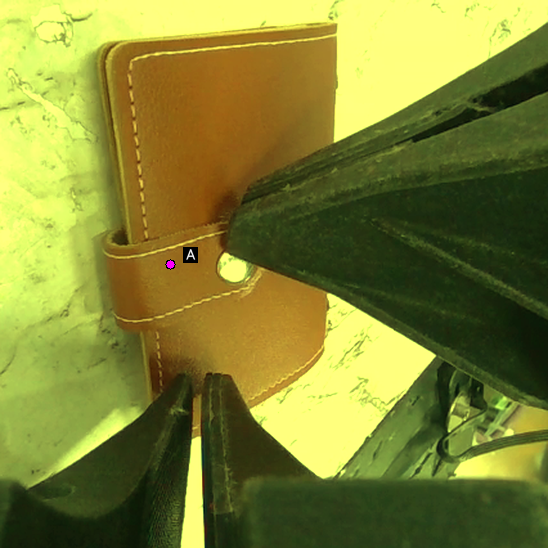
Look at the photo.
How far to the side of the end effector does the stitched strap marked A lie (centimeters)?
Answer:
left by 0.6
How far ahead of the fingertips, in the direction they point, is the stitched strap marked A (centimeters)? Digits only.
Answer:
1.3
